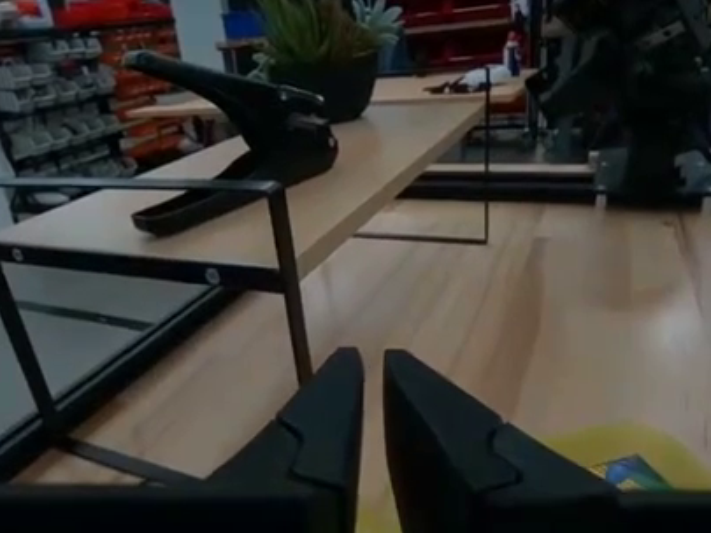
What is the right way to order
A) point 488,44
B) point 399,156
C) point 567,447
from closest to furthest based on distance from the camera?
point 567,447 → point 399,156 → point 488,44

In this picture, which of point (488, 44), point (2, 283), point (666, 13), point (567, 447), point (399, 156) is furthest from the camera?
point (488, 44)

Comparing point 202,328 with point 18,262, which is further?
point 202,328

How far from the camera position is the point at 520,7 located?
7.447ft

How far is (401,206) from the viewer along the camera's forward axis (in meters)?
0.764

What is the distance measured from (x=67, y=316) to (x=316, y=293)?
216.0 centimetres

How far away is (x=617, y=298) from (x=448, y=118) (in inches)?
7.95

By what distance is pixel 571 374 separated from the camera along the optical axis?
373mm

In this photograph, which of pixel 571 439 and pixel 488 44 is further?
pixel 488 44

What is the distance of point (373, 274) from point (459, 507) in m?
0.497

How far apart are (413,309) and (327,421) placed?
0.417 m

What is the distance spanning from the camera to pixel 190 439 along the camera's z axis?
0.351 m

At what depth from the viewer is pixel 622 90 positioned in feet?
1.724

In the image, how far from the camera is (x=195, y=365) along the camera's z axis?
0.436 m

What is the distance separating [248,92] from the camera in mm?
305

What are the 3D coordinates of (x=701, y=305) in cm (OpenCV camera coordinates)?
(26.2, 3.0, 44.1)

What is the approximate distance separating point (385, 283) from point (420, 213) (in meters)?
0.213

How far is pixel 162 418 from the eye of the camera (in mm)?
376

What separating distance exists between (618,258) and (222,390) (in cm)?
38.2

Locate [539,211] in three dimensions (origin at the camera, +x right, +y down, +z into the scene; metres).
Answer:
(0.220, -0.066, 0.694)

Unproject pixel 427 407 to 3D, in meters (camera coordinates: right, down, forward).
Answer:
(0.010, 0.020, 0.080)

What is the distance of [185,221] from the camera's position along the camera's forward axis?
27.8cm
